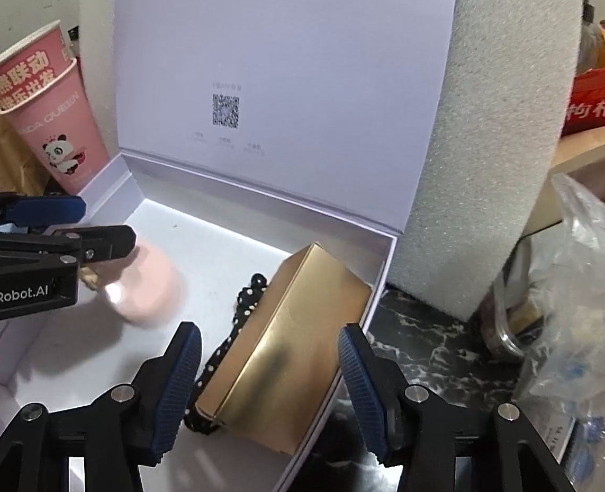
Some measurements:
Estimate the extra distance from the camera to the spot at pixel (241, 230) compared with the spot at pixel (119, 402).
[A] 10cm
[B] 17cm
B

The spot at pixel (323, 363) is how far from the camera?
[A] 15cm
[B] 26cm
A

Tell me if the spot at pixel (312, 69) is beyond 8.4cm from the camera.
[A] No
[B] Yes
B

What's the depth of the spot at pixel (307, 319) in this frame?
[A] 15cm
[B] 8cm
A

The spot at pixel (241, 230) and the spot at pixel (323, 363): distance?
[A] 3cm
[B] 4cm
[C] 7cm
[D] 12cm
D

Which is closer: the spot at pixel (502, 411), the spot at pixel (260, 28)?
[A] the spot at pixel (502, 411)
[B] the spot at pixel (260, 28)
A

What's the length of the vector from the spot at pixel (119, 402) to the spot at pixel (260, 28)?
[A] 25cm
[B] 36cm
[C] 12cm
[D] 17cm
D

